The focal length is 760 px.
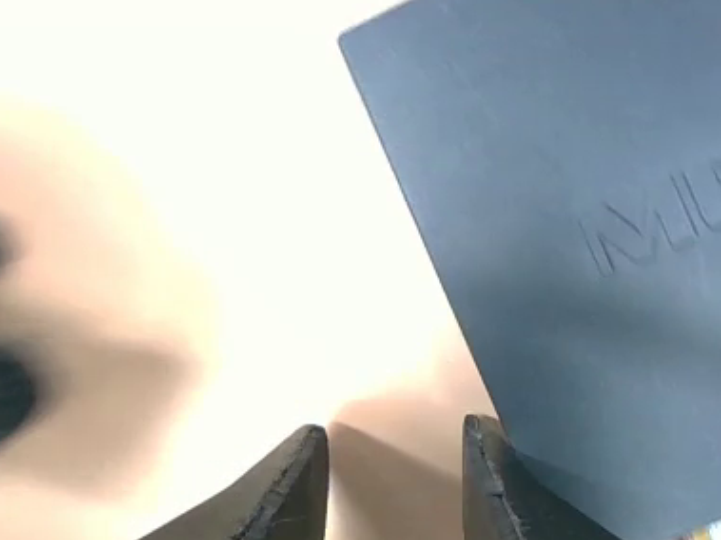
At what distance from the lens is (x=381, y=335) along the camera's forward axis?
0.501ft

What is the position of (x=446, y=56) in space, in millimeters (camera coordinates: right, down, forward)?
(14, -35, 127)

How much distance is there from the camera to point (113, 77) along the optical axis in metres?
0.17

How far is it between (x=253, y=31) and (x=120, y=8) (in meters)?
0.03

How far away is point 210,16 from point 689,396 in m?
0.12

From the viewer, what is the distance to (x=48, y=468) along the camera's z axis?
0.17 m

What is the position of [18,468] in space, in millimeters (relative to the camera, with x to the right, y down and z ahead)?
(-76, 44, 169)

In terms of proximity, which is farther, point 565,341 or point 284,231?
point 284,231

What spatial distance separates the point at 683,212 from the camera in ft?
0.38

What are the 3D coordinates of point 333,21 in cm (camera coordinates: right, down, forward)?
(-0.5, -4.9, 15.6)

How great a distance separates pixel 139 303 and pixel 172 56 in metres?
0.05

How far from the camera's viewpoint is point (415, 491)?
0.15 m

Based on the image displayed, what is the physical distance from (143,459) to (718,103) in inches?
5.16

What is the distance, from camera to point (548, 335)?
0.398 ft

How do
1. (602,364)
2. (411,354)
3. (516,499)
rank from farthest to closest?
(411,354) → (602,364) → (516,499)

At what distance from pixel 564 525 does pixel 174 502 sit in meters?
0.10

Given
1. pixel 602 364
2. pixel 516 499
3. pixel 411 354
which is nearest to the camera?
pixel 516 499

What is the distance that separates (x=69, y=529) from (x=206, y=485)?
34 mm

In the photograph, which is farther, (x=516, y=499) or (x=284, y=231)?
(x=284, y=231)

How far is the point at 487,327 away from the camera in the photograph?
124mm

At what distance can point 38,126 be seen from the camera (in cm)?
16.9

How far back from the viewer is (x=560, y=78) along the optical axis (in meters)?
0.12

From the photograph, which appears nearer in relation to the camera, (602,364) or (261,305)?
(602,364)
